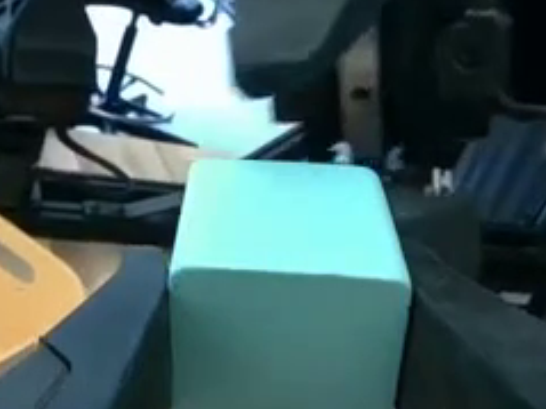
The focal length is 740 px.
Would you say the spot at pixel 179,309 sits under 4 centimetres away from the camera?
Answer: nope
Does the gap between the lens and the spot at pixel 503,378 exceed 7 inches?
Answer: nope
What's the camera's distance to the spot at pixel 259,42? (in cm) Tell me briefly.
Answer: Along the camera's viewing axis, the spot at pixel 259,42 is 12.2 centimetres out.
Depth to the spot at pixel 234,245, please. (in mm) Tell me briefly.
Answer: The spot at pixel 234,245 sits 94 millimetres from the camera.
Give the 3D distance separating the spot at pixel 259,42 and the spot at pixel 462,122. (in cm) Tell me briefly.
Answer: The distance from the spot at pixel 259,42 to the spot at pixel 462,122 is 9.5 centimetres.
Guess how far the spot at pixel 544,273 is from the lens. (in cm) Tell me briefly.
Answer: The camera is separated from the spot at pixel 544,273 by 79.3 centimetres.
